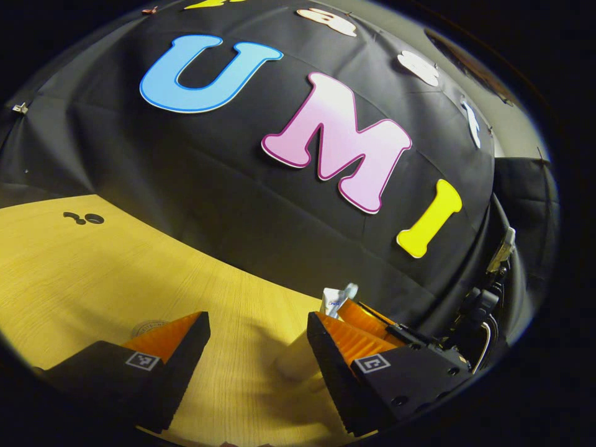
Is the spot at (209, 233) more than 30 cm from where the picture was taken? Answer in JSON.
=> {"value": true}
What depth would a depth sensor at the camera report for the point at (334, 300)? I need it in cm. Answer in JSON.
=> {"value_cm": 27.3}
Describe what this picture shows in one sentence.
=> A wide-angle view shows a gripper with black and orange fingers over a wooden table, with colourful cut-out letters on a dark cloth behind it.
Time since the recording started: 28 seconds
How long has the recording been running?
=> 28 seconds
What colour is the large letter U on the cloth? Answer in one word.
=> Blue
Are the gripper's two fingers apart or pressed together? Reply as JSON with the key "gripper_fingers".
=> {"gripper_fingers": "apart"}
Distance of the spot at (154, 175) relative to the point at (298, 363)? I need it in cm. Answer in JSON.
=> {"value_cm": 53.5}
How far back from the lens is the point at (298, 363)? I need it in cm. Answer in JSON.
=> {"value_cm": 21.0}
